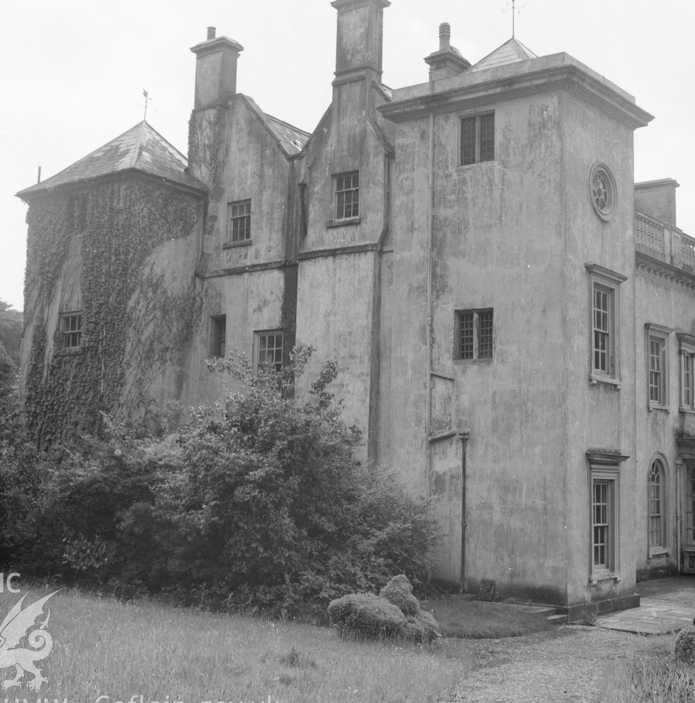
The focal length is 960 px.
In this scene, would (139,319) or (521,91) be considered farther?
(139,319)

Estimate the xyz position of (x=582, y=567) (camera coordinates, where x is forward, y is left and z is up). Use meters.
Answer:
(19.28, -4.70, -4.32)

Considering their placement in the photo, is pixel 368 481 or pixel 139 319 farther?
pixel 139 319

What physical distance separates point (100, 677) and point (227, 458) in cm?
782

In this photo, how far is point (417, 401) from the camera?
831 inches

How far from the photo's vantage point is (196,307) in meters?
25.8

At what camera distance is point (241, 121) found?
26128 millimetres

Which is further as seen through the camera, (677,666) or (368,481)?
(368,481)

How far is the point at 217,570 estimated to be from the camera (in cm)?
1800

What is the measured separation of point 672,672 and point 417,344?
10108mm

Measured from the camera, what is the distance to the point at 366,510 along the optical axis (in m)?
19.2

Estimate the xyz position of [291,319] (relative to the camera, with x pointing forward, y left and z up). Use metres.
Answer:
(24.24, 1.44, 0.81)

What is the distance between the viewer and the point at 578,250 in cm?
2006

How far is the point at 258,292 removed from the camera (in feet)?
81.8

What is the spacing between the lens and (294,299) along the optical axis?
24.2 metres

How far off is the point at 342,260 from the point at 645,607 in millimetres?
10374

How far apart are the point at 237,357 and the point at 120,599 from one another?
5.28 meters

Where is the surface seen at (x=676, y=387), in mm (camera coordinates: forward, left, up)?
(27844, -9543, -1032)

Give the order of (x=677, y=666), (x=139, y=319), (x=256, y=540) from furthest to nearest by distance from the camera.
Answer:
(x=139, y=319) → (x=256, y=540) → (x=677, y=666)

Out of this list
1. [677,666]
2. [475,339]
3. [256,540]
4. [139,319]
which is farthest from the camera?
[139,319]

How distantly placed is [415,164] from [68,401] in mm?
10997

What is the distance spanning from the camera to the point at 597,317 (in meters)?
20.8

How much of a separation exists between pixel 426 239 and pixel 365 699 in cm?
1255
